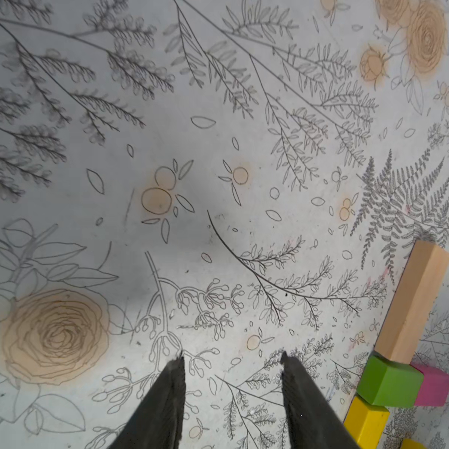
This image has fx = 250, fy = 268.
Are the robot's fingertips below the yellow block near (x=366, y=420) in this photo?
no
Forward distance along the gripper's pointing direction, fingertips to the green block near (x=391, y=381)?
5.8cm
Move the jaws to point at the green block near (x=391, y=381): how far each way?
right: 12.2cm, down: 9.6cm
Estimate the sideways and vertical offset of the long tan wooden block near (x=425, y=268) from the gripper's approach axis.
right: 14.5cm, down: 2.2cm
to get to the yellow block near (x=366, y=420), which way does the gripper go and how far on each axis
right: 10.3cm, down: 12.0cm, forward: 4.5cm
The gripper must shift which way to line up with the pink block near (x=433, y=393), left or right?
right
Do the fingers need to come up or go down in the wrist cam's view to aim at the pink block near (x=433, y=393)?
down
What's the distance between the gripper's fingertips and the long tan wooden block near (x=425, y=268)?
17.2cm
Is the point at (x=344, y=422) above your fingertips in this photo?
no
